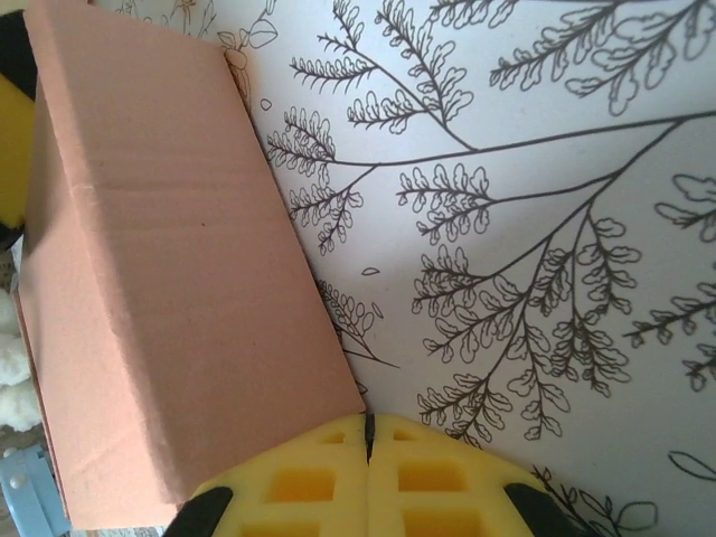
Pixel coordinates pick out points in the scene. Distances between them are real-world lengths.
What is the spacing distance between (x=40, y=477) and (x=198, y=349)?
521 millimetres

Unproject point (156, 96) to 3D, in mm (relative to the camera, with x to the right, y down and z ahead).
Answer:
(-44, -37, 93)

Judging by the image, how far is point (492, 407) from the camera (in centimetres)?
7.3

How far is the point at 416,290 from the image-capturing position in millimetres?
81

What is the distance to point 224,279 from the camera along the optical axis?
0.086 metres

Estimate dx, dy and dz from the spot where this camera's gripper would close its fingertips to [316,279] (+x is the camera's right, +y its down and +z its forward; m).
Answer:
(-0.012, -0.033, 0.010)

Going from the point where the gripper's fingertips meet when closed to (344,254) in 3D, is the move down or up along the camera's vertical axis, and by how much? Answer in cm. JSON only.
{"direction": "up", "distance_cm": 3.9}

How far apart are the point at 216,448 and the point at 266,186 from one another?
5.8 cm

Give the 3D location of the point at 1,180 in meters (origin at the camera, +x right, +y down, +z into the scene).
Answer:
(-0.112, -0.027, 0.135)

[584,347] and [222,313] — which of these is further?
[222,313]

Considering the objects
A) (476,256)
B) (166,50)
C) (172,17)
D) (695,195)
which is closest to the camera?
(695,195)

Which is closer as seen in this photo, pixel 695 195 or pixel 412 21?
pixel 695 195

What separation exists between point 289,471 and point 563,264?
0.173ft

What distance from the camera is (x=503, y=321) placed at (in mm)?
70

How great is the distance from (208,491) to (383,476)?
0.025 metres

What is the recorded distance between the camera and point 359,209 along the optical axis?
0.292ft

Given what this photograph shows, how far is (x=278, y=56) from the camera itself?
3.96 inches

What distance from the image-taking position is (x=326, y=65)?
0.090m

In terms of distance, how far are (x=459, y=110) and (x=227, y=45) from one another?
0.250ft

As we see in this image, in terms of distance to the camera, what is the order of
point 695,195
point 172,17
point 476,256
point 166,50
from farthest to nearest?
1. point 172,17
2. point 166,50
3. point 476,256
4. point 695,195

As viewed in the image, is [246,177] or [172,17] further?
[172,17]

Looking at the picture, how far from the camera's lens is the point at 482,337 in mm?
73

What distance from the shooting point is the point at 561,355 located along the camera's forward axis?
2.51 inches

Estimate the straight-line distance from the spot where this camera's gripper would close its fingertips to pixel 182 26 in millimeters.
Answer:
128

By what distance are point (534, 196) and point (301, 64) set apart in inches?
2.38

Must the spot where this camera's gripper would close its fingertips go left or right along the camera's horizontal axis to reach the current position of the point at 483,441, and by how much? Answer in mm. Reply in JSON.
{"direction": "right", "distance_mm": 20}

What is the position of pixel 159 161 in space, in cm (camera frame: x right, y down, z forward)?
(-4.1, -2.1, 8.7)
